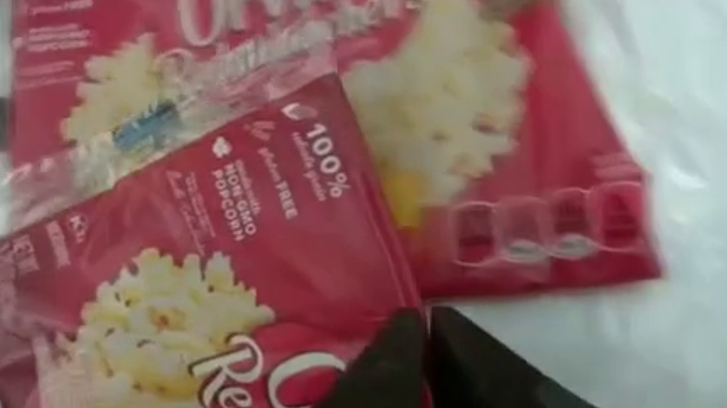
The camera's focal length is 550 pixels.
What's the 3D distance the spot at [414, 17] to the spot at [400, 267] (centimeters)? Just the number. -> 5.8
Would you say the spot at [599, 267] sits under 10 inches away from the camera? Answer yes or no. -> Yes
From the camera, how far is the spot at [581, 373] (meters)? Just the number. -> 0.113
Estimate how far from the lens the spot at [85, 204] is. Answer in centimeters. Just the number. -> 12.7
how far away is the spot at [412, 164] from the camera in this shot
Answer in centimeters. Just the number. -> 11.9
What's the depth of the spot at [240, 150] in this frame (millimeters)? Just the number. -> 118
